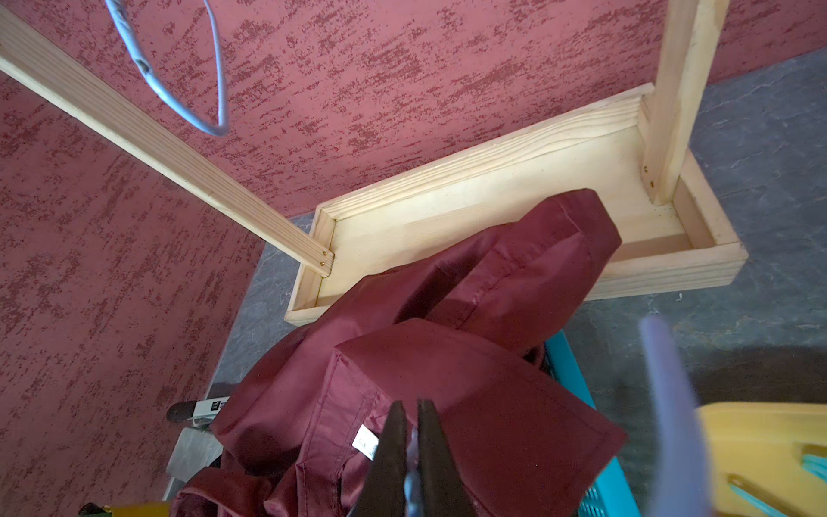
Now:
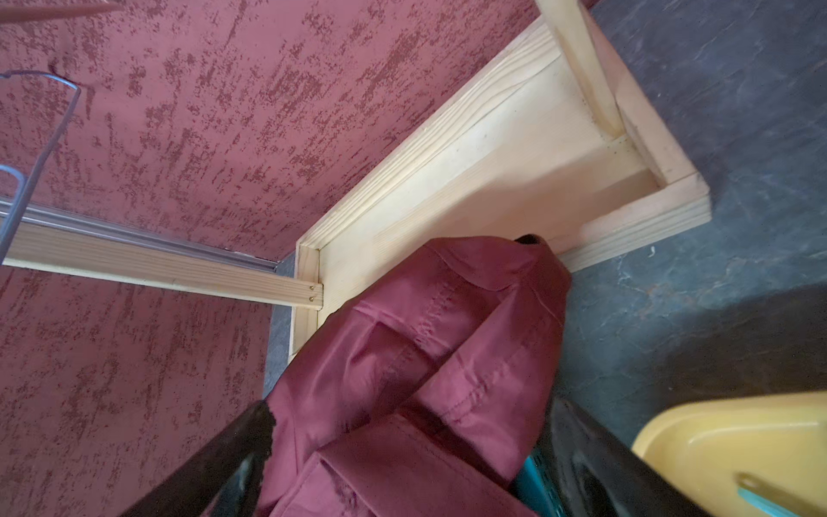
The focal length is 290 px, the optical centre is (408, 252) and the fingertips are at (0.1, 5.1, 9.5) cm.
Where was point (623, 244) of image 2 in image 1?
[662, 283]
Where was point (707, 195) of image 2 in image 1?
[745, 260]
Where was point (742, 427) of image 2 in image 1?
[738, 439]
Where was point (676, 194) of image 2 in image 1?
[721, 254]
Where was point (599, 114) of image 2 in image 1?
[662, 180]
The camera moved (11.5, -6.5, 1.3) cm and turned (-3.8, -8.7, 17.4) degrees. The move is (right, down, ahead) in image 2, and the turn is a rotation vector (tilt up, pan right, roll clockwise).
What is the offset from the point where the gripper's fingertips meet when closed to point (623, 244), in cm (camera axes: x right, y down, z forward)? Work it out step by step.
Same point in image 1: (662, 283)
Lens distortion: small
Corrected for the turn = (662, 283) rotated by (3.8, 8.7, -17.4) degrees = (747, 169)
Parallax in x = 747 − 623 = 124 px
Pixels from centre = 747 − 408 = 339 px
Depth = (focal length × move right − pixels from centre × move ahead) / parallax = (290 × 11.5 − 339 × 1.3) / 124 = (3335 − 440.7) / 124 = 2894.3 / 124 = 23.3 cm
Right of the camera = (x − centre x) × depth / focal length = (623 − 408) × 23.3 / 290 = 17.3 cm
Down from the camera = (y − centre y) × depth / focal length = (244 − 252) × 23.3 / 290 = -0.6 cm
Offset = (right, down, depth) − fingertips = (17.3, -0.6, 23.3) − (0.1, 5.1, 9.5) = (17.2, -5.7, 13.8) cm
Is that point where the fingertips would close? no
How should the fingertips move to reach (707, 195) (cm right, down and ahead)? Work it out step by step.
Same point in image 1: (745, 260)
Lens distortion: small
Corrected for the turn = (745, 260) rotated by (3.8, 8.7, -17.4) degrees = (857, 107)
Parallax in x = 857 − 707 = 150 px
Pixels from centre = 857 − 408 = 449 px
Depth = (focal length × move right − pixels from centre × move ahead) / parallax = (290 × 11.5 − 449 × 1.3) / 150 = (3335 − 583.7) / 150 = 2751.3 / 150 = 18.3 cm
Right of the camera ≈ 18.9 cm
Down from the camera ≈ -3.4 cm
Offset = (right, down, depth) − fingertips = (18.9, -3.4, 18.3) − (0.1, 5.1, 9.5) = (18.8, -8.5, 8.8) cm
Is that point where the fingertips would close? no
